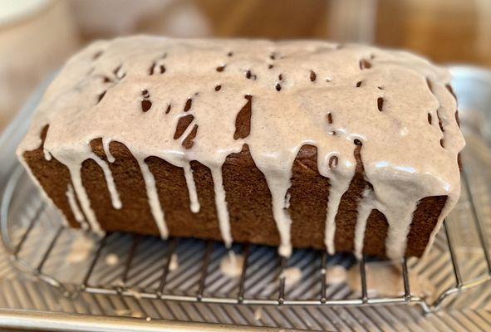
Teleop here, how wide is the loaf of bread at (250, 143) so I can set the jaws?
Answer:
10.1 cm.
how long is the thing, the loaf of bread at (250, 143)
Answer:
22.0 cm.
